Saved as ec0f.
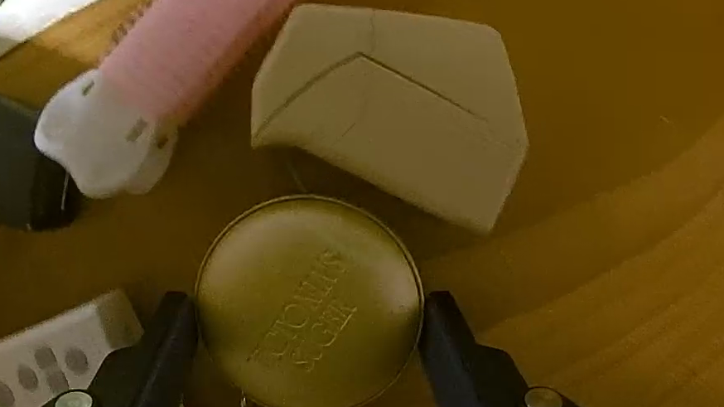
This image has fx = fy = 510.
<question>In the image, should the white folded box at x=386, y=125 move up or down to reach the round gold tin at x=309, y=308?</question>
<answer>down</answer>
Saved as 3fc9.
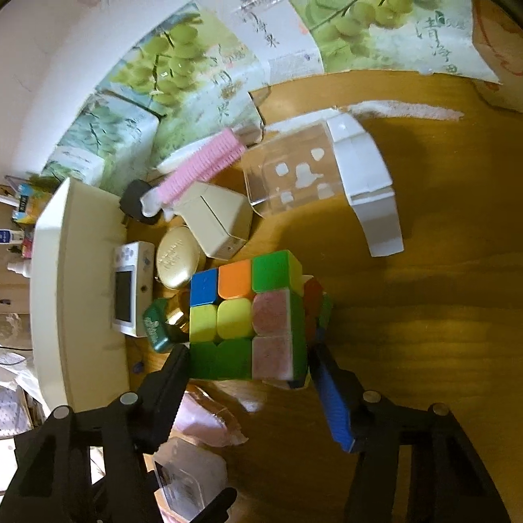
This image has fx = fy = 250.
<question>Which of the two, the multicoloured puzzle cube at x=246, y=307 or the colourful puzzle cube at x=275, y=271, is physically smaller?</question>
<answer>colourful puzzle cube</answer>
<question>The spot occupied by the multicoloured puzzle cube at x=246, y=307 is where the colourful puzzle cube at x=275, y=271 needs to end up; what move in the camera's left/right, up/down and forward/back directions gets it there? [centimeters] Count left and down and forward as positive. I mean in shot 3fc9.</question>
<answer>[1.2, 1.6, 0.2]</answer>
